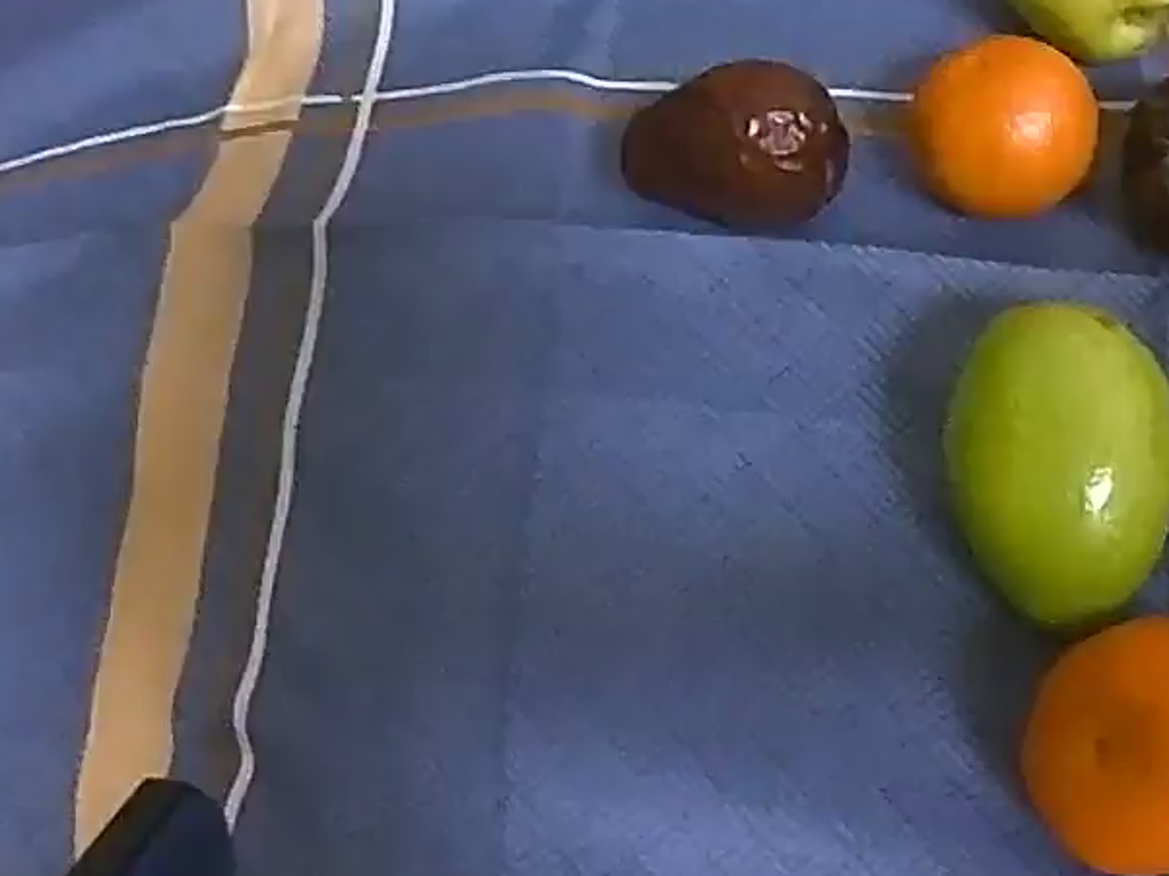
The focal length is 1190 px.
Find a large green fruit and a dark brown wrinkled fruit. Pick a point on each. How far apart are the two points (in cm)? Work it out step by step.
Large green fruit: at (1059, 416), depth ~ 17.4 cm
Dark brown wrinkled fruit: at (746, 144), depth ~ 21.2 cm
Offset in the image plane ~ 6.8 cm
Depth offset = 21.2 - 17.4 = 3.8 cm
Total distance = sqrt(offset in the image plane**2 + depth offset**2) = sqrt(6.8**2 + 3.8**2) = 7.8 cm
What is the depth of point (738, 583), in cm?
20.8
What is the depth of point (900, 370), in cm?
21.5
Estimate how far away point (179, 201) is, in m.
0.279
